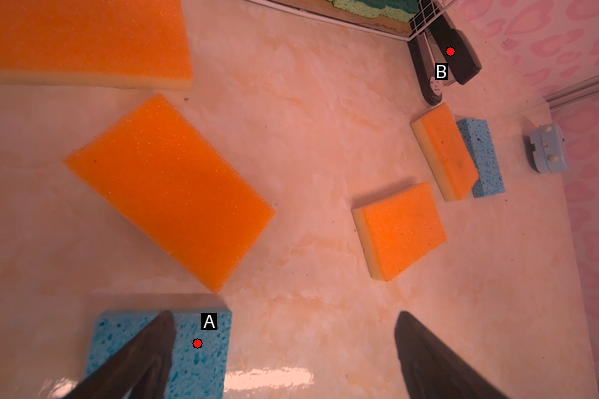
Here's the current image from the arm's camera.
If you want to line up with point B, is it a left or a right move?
Right.
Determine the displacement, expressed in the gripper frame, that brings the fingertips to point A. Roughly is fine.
Left by 52 millimeters, down by 55 millimeters, forward by 28 millimeters.
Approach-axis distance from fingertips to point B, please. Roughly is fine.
Around 295 millimeters.
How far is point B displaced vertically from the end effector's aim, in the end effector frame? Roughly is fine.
Up by 108 millimeters.
